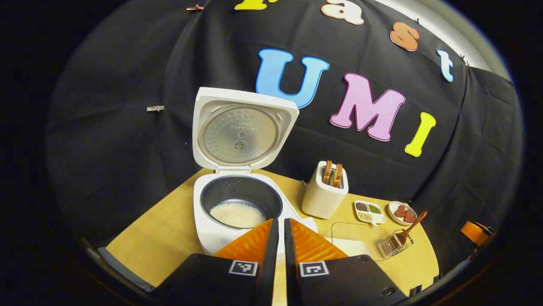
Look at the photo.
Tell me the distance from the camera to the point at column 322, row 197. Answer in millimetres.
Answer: 489 mm.
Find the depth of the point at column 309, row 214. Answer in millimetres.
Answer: 544 mm.
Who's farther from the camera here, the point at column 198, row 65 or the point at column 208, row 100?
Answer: The point at column 198, row 65.
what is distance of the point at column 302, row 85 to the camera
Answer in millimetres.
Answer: 645 mm.
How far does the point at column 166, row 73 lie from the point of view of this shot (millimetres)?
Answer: 618 mm.
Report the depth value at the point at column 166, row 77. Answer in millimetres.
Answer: 628 mm.
